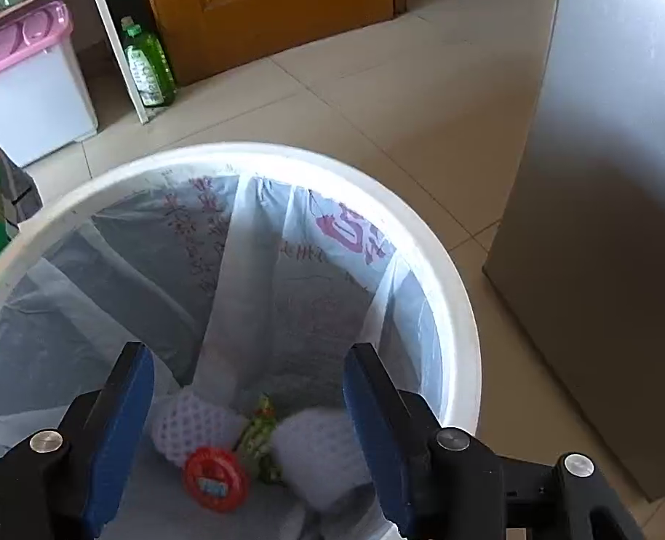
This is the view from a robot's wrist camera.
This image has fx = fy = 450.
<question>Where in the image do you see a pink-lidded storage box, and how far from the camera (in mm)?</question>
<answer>(29, 81), 797mm</answer>
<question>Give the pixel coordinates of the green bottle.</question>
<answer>(147, 64)</answer>
